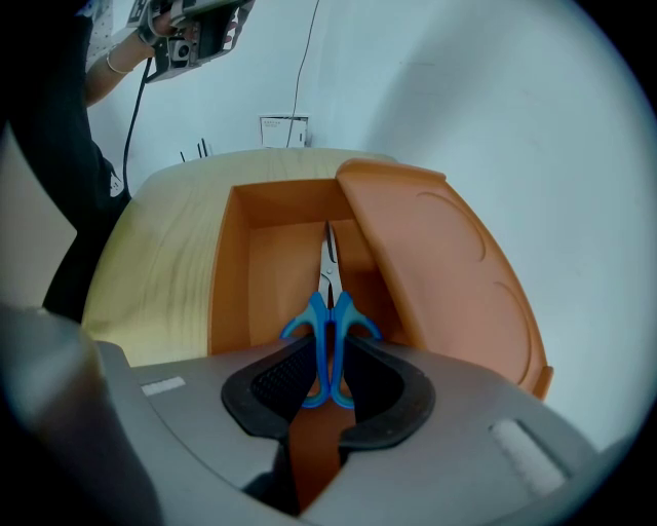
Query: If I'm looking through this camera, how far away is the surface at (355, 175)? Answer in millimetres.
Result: Around 126 millimetres.
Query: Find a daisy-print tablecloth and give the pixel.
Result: No daisy-print tablecloth in view.
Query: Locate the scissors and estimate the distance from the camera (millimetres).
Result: (331, 317), 107 millimetres
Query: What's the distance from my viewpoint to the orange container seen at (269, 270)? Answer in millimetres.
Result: Around 138 millimetres.
